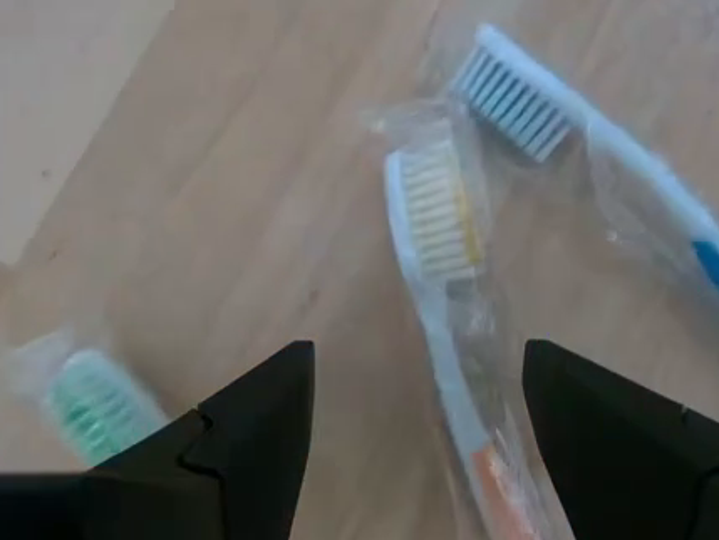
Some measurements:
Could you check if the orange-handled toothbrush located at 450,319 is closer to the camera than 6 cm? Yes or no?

no

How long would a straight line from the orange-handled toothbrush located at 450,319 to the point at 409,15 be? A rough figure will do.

around 7 cm

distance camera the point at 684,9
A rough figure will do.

around 13 cm

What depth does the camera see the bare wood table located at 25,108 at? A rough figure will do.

around 12 cm

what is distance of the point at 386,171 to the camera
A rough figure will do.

around 12 cm

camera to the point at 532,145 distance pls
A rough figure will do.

around 12 cm

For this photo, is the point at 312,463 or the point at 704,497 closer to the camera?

the point at 704,497

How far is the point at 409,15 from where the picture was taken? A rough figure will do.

around 13 cm

